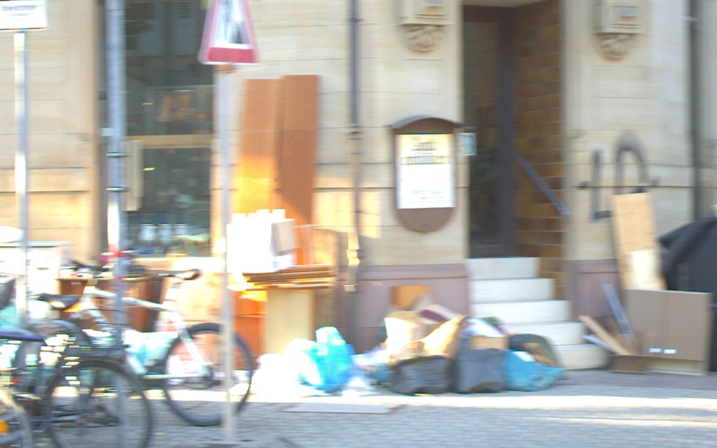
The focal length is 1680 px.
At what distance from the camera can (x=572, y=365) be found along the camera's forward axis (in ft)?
45.3

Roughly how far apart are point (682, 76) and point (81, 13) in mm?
5593

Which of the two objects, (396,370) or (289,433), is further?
(396,370)

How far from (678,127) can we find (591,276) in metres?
1.76

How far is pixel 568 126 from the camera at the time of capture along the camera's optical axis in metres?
15.1

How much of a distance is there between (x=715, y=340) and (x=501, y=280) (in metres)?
2.02

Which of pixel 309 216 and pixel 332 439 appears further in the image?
pixel 309 216

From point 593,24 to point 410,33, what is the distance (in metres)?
1.81

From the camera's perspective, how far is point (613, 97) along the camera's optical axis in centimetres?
1484

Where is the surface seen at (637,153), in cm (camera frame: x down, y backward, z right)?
(-63, -1506, 251)

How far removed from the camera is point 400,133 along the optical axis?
13946 millimetres

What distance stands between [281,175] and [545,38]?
9.81 feet

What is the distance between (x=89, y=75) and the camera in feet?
48.0

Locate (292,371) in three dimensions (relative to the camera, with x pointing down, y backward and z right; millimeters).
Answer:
(1126, -12909, -505)

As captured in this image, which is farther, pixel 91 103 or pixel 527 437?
pixel 91 103

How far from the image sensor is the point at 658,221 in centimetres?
1491

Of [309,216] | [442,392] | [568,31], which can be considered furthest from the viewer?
[568,31]

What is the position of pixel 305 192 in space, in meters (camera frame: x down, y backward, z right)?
(-0.27, -14.02, -0.44)

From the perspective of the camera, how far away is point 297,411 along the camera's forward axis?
39.5 ft

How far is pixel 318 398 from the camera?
1264 centimetres

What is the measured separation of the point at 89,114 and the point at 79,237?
1064mm

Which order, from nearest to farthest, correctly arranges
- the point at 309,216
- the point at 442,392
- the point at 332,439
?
1. the point at 332,439
2. the point at 442,392
3. the point at 309,216

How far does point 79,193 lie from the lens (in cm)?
1464
